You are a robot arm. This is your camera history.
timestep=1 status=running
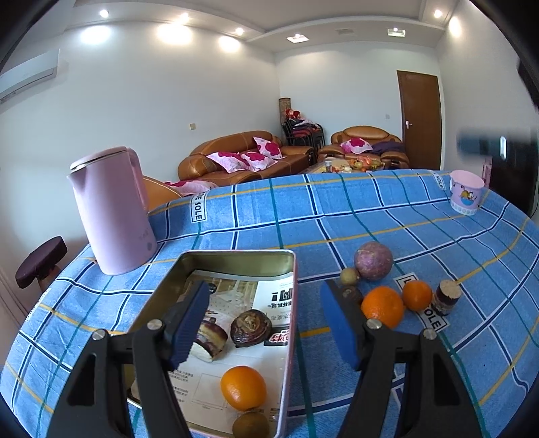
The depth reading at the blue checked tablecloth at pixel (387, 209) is 15 inches.
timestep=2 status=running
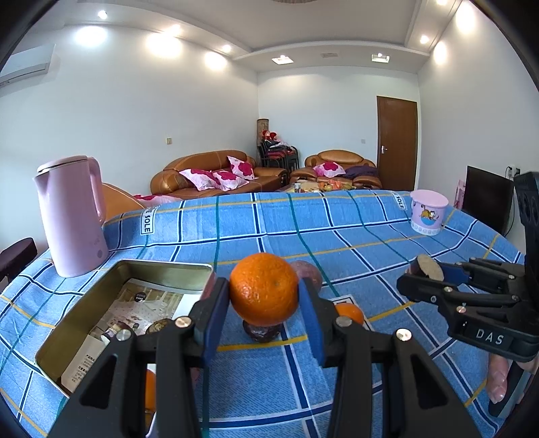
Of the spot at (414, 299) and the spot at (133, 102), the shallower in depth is the spot at (414, 299).
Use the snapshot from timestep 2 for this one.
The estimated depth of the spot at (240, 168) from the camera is 119 inches.
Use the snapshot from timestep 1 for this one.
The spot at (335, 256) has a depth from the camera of 11 inches.
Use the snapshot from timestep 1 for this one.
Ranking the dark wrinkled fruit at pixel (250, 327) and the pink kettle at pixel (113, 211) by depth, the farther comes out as the pink kettle.
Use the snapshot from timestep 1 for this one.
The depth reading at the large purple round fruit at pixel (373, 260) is 8 inches.
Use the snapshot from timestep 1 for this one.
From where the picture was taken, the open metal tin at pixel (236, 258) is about 10 inches away.
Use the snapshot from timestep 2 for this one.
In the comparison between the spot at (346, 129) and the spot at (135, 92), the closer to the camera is the spot at (135, 92).
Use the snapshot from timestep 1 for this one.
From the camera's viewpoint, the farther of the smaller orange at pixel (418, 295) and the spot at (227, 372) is the smaller orange at pixel (418, 295).
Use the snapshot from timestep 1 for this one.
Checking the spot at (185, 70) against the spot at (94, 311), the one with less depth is the spot at (94, 311).
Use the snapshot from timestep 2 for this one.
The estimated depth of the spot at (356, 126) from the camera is 137 inches.
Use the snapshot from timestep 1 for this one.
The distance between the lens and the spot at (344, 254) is 11 inches.
